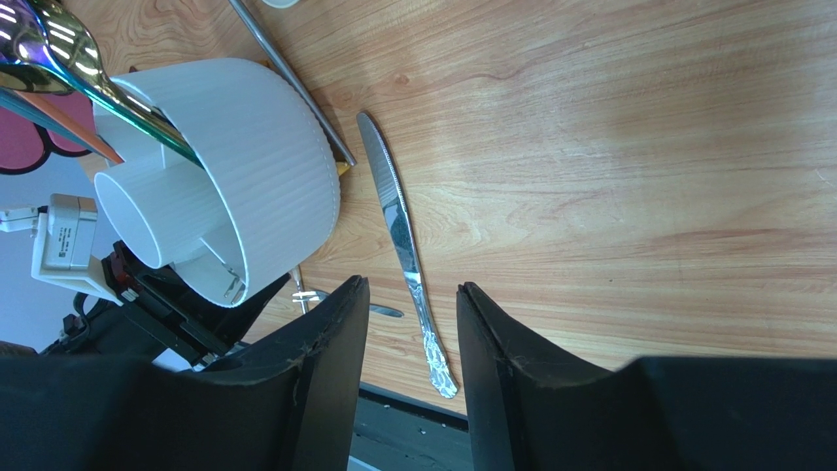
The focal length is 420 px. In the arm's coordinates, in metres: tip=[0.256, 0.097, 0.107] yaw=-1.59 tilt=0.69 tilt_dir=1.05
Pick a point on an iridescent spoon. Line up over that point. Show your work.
Iridescent spoon: pixel (50, 59)
Going straight down, the gripper lands at: (523, 184)
Error right in the image ≈ -0.163 m
Error up in the image ≈ 0.064 m
Image right, in the arm's axes = (cos(yaw), sin(yaw)) = (cos(-1.59), sin(-1.59)) = (-0.019, -1.000)
Image up, in the arm's axes = (-sin(yaw), cos(yaw)) = (1.000, -0.019)
Move = error right · image right + error up · image up = -0.163 · (-0.019, -1.000) + 0.064 · (1.000, -0.019) = (0.067, 0.162) m
Goal = tip + move = (0.256, 0.097) + (0.067, 0.162) = (0.323, 0.259) m
Length of the move = √(0.067² + 0.162²) = 0.175 m
Lined up to begin with (within 0.02 m)? 0.175 ≥ 0.02, so no
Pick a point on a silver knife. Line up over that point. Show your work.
Silver knife: pixel (384, 175)
Going straight down, the gripper lands at: (523, 184)
Error right in the image ≈ -0.090 m
Error up in the image ≈ -0.018 m (as if seen from straight overhead; perspective puts the point's pixel above the landing spot)
Image right, in the arm's axes = (cos(yaw), sin(yaw)) = (cos(-1.59), sin(-1.59)) = (-0.019, -1.000)
Image up, in the arm's axes = (-sin(yaw), cos(yaw)) = (1.000, -0.019)
Move = error right · image right + error up · image up = -0.090 · (-0.019, -1.000) + (-0.018) · (1.000, -0.019) = (-0.016, 0.090) m
Goal = tip + move = (0.256, 0.097) + (-0.016, 0.090) = (0.240, 0.187) m
Length of the move = √((-0.016)² + 0.090²) = 0.091 m
Lined up to begin with (within 0.02 m)? 0.091 ≥ 0.02, so no
